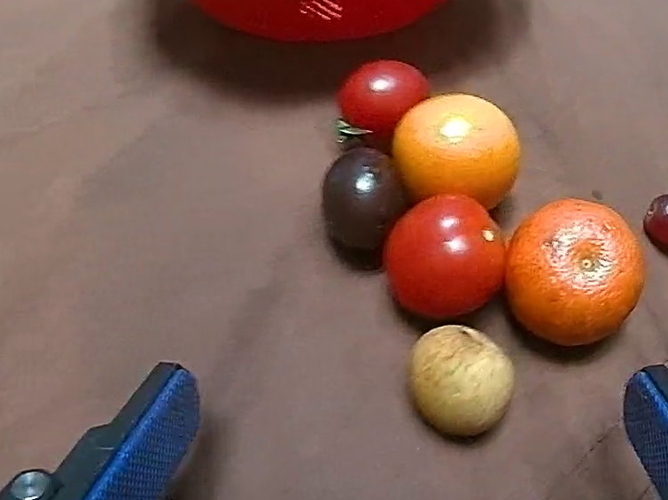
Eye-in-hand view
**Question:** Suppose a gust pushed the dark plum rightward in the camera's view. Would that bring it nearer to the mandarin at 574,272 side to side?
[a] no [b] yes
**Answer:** [b]

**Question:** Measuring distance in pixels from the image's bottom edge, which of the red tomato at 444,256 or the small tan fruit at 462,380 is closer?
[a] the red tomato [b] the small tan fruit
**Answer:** [b]

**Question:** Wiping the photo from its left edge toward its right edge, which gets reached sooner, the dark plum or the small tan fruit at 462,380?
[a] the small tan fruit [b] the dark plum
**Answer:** [b]

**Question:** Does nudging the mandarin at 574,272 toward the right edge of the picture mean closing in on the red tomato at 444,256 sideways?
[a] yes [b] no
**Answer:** [b]

